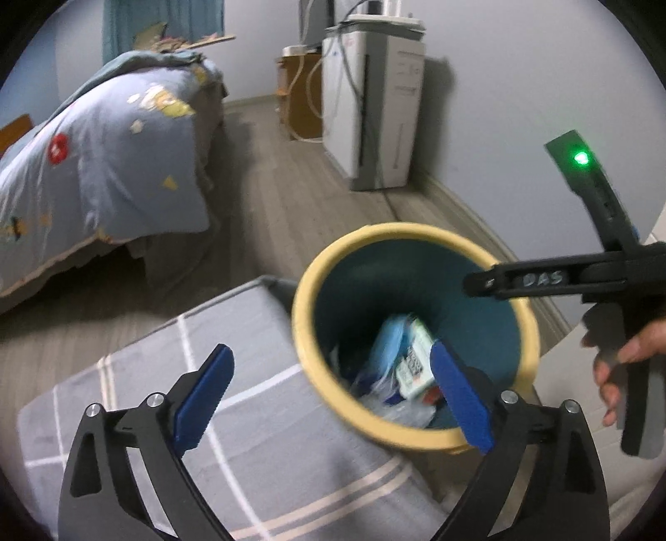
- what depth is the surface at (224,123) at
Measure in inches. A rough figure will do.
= 66
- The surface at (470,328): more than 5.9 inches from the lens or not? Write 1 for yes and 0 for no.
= 1
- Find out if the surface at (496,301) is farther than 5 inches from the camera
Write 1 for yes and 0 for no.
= 1
